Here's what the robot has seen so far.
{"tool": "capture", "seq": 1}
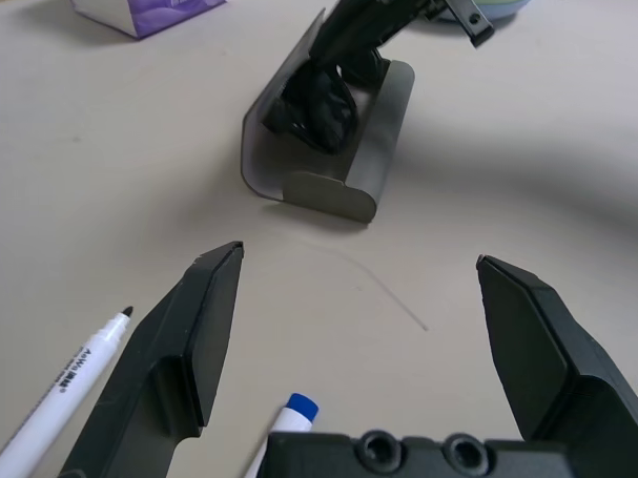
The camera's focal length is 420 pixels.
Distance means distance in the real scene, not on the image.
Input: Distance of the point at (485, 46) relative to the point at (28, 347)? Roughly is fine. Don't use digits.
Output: Eighteen inches
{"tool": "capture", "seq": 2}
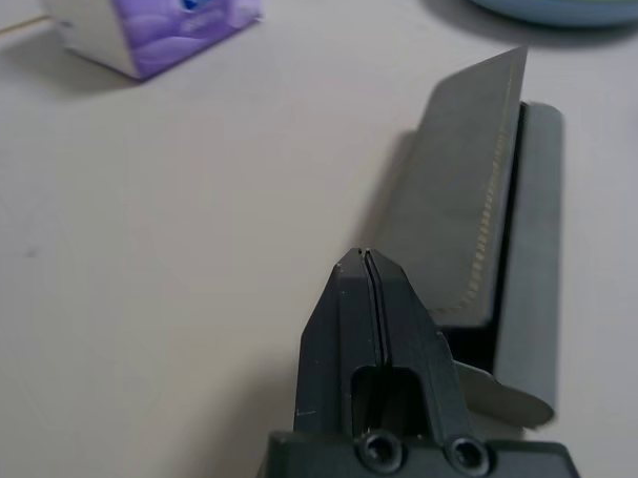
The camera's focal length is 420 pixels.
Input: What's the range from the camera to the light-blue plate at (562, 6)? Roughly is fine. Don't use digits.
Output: Eleven inches
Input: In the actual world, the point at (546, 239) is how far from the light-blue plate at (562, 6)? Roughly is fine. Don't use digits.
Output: Nine inches
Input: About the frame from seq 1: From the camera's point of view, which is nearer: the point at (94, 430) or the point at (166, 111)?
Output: The point at (94, 430)
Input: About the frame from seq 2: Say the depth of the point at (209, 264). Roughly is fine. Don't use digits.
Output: Seven inches
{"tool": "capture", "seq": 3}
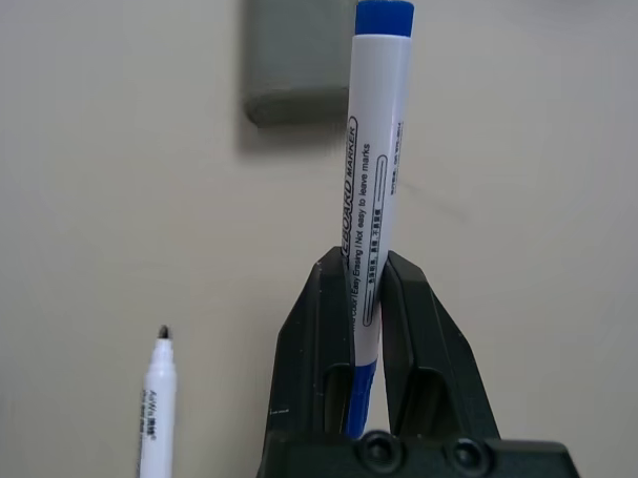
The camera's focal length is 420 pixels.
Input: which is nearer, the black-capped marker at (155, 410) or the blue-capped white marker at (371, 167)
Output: The blue-capped white marker
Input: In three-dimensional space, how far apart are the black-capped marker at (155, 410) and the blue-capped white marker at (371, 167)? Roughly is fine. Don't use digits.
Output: Six inches
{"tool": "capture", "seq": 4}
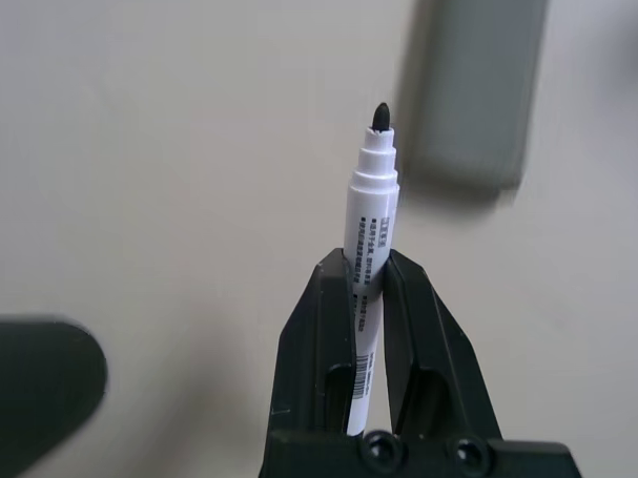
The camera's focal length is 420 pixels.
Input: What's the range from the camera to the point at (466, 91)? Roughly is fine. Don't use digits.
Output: Eight inches
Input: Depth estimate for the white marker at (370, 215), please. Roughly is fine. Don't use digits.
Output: Four inches
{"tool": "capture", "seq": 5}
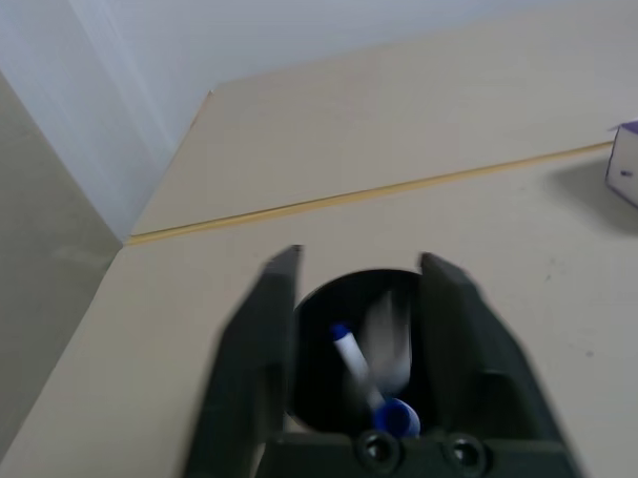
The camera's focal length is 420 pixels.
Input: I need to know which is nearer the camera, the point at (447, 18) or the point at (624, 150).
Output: The point at (624, 150)
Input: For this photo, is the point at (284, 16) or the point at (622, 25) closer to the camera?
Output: The point at (622, 25)
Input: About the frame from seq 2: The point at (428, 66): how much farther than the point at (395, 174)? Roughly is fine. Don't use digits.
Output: Three inches
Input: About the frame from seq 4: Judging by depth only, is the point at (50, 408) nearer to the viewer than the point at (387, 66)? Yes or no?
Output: Yes
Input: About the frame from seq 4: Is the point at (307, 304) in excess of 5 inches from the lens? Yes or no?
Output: No
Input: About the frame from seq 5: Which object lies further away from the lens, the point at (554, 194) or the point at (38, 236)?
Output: The point at (38, 236)
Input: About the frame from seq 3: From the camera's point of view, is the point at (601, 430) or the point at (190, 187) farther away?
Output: The point at (190, 187)
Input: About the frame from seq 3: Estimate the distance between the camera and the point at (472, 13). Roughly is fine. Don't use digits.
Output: Nine inches
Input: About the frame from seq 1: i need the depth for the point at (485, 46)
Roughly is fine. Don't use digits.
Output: Sixteen inches
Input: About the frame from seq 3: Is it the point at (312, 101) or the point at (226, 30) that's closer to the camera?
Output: The point at (312, 101)
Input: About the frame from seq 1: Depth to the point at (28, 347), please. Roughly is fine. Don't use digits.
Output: Eight inches
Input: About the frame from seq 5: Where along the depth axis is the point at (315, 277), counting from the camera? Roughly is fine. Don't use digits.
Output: Fourteen inches
